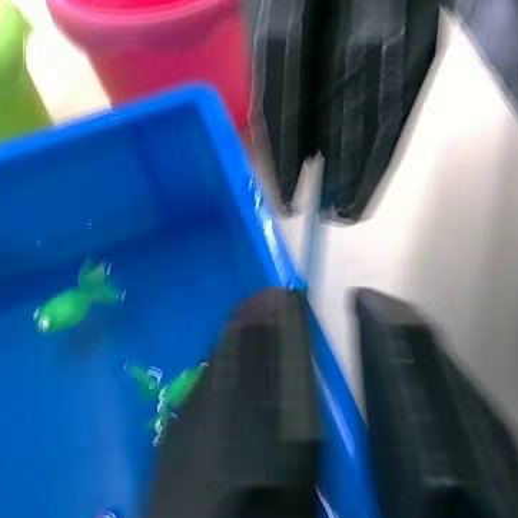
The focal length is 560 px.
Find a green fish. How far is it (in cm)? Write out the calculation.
Position in the image: (69, 306)
Edge pixels: (35, 317), (106, 278)
Span in pixels = sqrt((106 - 35)^2 + (317 - 278)^2) = 81 px
True span: about 3.6 cm
Distance = focal length * true span / span in pixels = 560 * 3.6 / 81 = 24.9 cm
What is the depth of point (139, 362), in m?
0.236
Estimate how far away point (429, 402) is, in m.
0.066
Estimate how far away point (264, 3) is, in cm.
9.9
